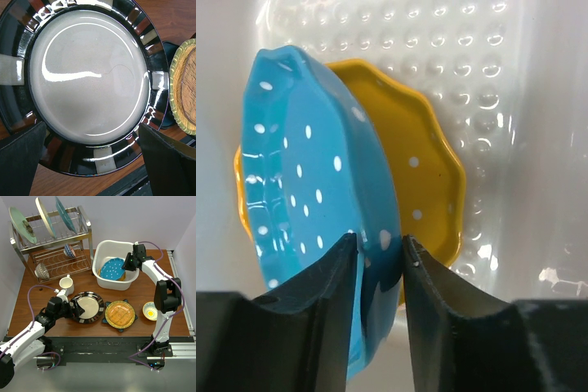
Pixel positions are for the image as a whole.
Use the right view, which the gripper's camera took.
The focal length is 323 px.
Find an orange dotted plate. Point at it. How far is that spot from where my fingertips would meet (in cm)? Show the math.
Where the fingertips would meet: pixel (377, 239), depth ≈ 14.9 cm
Orange dotted plate: pixel (435, 176), depth ≈ 21.6 cm
Forward = object depth − fingertip depth = 21.6 − 14.9 = 6.7 cm
Right of the fingertips ≈ 3.8 cm
Down from the fingertips ≈ -3.5 cm
Distance = √(forward² + right² + down²) = √(6.7² + 3.8² + (-3.5)²) = 8.5 cm
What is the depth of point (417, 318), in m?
0.090
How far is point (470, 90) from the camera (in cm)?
20.7
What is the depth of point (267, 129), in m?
0.223
